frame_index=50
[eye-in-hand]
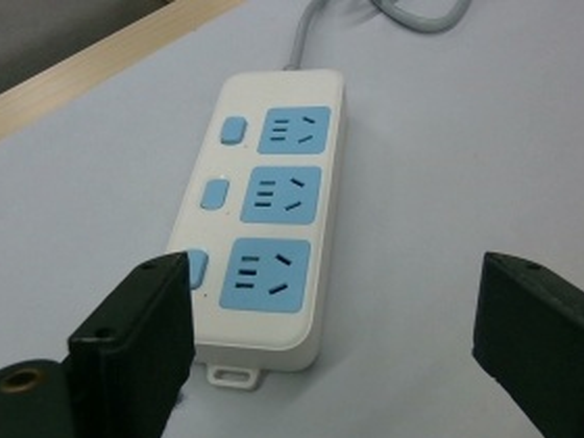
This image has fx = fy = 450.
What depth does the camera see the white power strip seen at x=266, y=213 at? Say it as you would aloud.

Twenty-one centimetres.

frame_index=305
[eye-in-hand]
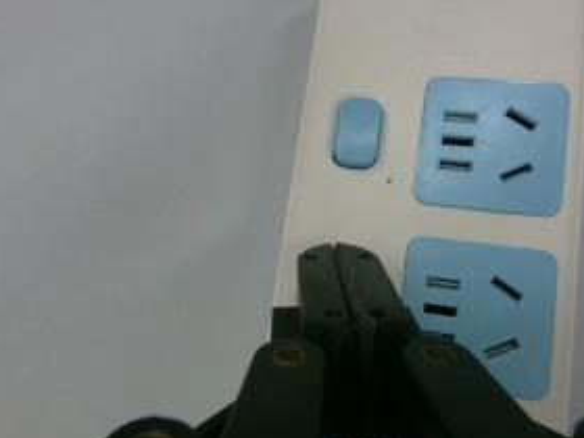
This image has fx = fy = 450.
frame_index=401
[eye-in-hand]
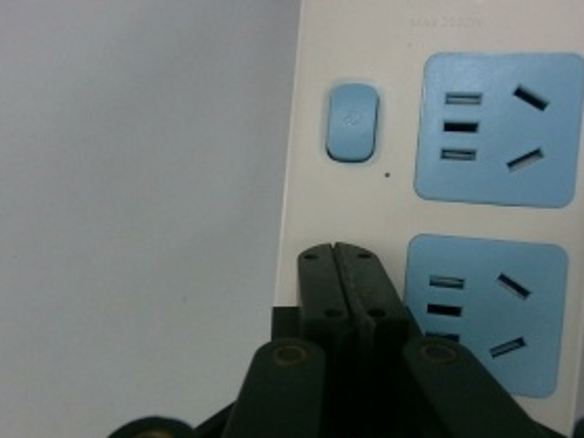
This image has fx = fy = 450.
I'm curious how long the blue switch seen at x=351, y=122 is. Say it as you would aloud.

Two centimetres.

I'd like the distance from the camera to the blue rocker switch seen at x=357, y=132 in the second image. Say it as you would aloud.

Twelve centimetres.

